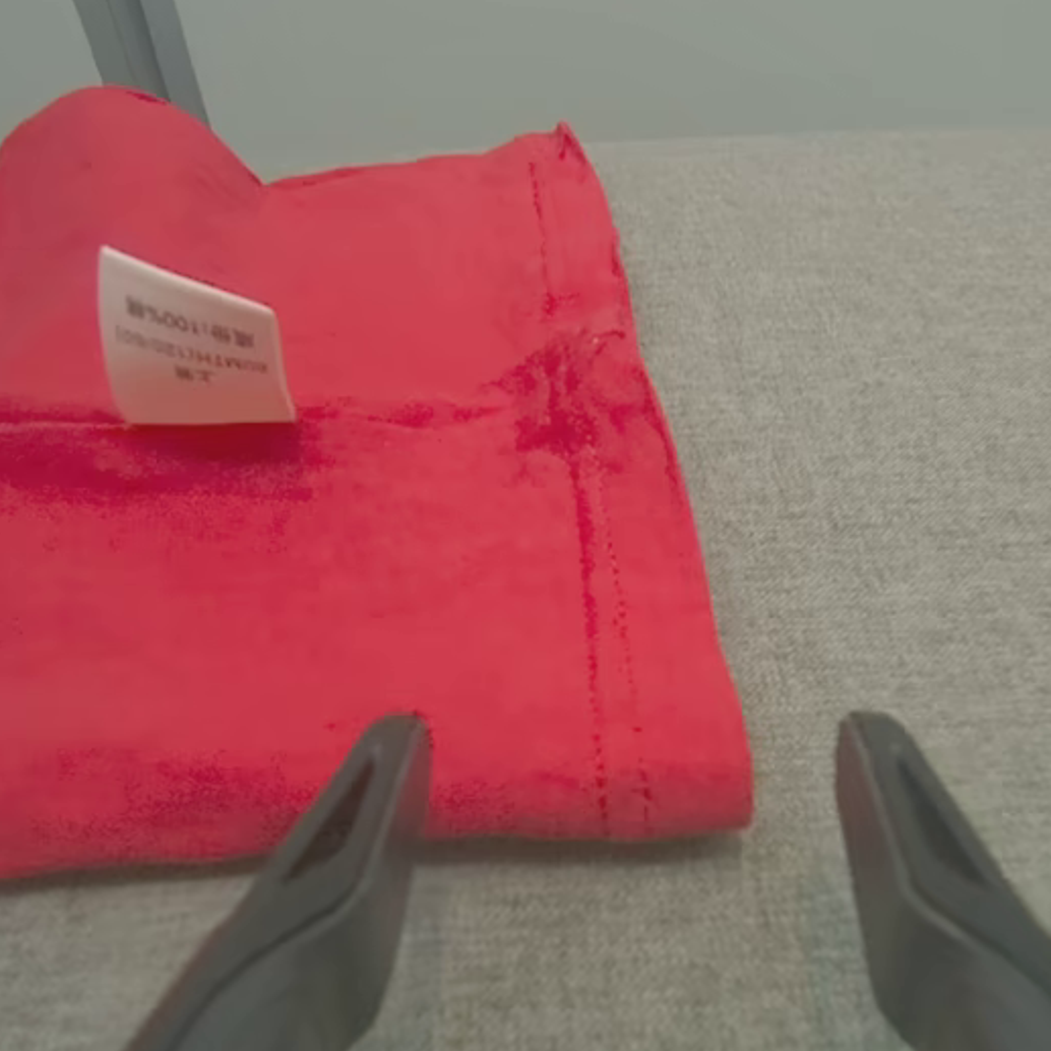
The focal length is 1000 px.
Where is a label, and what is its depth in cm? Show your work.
Location: (181, 332)
Endpoints: (102, 336), (279, 336)
Span in pixels = 279 - 102 = 177 px
Actual span: about 2.4 cm
Depth = focal length * actual span / span in pixels = 1000 * 2.4 / 177 = 13.6 cm
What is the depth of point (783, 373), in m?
0.196
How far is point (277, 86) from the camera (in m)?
0.556
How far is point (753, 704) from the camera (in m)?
0.136
